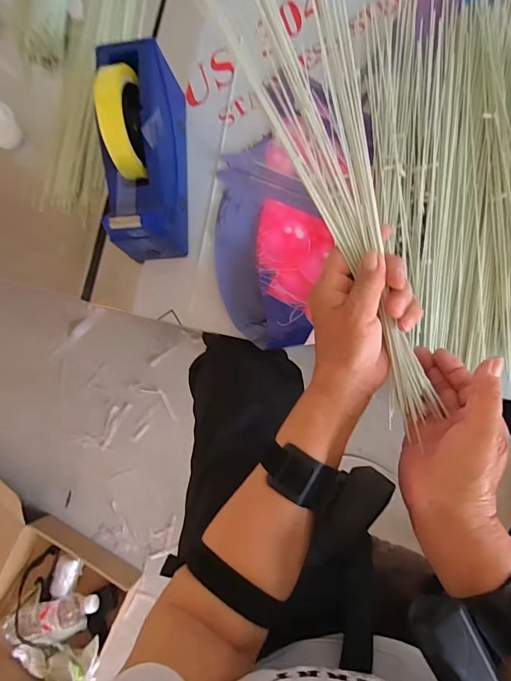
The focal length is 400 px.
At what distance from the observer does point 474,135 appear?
1.367 feet

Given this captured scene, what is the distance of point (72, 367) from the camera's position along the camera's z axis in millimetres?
946

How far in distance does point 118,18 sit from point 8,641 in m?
1.204

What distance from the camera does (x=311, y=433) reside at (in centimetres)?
30.1

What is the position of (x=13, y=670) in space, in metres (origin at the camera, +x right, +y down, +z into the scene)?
(-0.556, 0.757, 0.907)

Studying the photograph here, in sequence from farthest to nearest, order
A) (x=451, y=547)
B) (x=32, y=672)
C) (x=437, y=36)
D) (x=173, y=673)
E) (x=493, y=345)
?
1. (x=32, y=672)
2. (x=437, y=36)
3. (x=493, y=345)
4. (x=451, y=547)
5. (x=173, y=673)

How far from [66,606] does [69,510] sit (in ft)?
0.644

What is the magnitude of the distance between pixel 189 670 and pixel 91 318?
82.4cm

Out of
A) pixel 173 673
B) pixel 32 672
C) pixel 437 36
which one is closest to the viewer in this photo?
pixel 173 673

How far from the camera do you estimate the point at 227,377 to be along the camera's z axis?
0.439 metres

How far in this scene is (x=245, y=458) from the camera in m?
0.410

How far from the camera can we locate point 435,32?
0.436 metres

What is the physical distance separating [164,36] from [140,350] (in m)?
0.622

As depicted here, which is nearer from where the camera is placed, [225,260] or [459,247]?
[459,247]

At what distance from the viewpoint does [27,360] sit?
124.5 cm

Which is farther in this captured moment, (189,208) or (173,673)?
(189,208)

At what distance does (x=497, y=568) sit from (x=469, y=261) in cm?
28.3

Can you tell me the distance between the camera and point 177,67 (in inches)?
19.40

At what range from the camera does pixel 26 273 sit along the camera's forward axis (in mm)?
1203

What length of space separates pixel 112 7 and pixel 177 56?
0.110 metres

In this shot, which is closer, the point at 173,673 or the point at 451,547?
the point at 173,673

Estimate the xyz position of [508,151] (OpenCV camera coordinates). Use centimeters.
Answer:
(25.8, -19.3, 40.3)

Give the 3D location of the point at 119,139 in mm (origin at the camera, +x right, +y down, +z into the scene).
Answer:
(-129, -191, 376)
